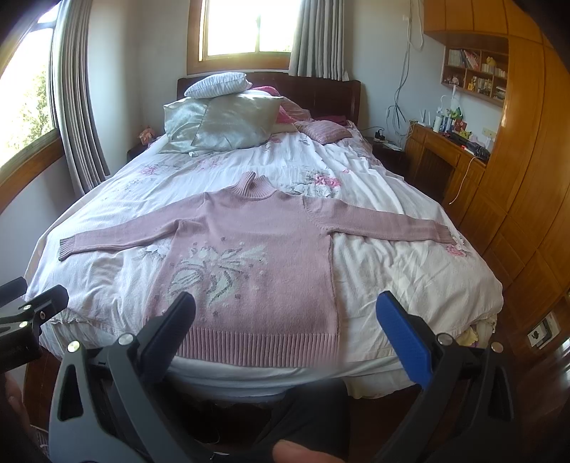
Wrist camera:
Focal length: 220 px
How much larger is the depth of the spot at pixel column 419, row 75 than that of the spot at pixel column 350, row 221? Reply in plain English.
Depth difference is 96.3 cm.
If you measured straight from the spot at pixel column 216, row 312 to the spot at pixel column 421, row 117 with a ruler, what would you get? Reply in plain English.
About 272.3 cm apart.
depth of the spot at pixel column 453, row 172
Reply in plain English.
About 147.6 cm from the camera.
